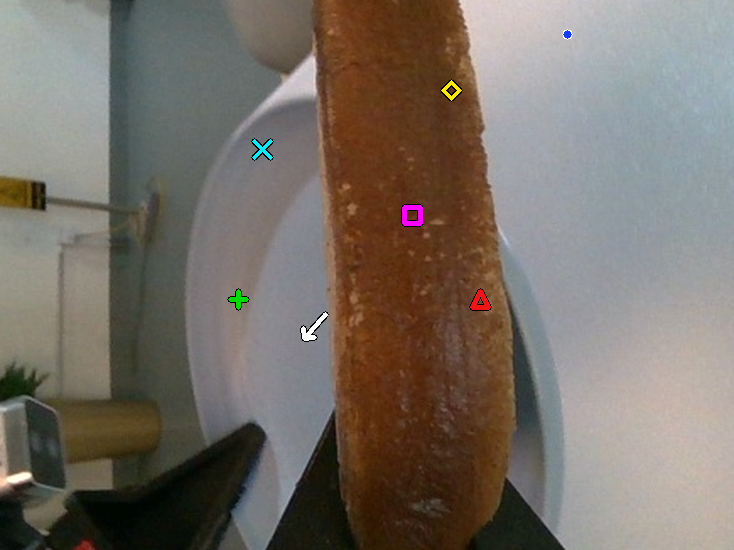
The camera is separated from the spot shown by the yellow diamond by eight centimetres.
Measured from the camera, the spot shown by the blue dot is fifty centimetres away.
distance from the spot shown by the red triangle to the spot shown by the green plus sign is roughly twenty-five centimetres
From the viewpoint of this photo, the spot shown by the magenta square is seven centimetres away.
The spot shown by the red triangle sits seven centimetres from the camera.
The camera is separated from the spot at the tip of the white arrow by twenty-nine centimetres.
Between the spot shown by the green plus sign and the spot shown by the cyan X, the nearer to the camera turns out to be the spot shown by the cyan X.
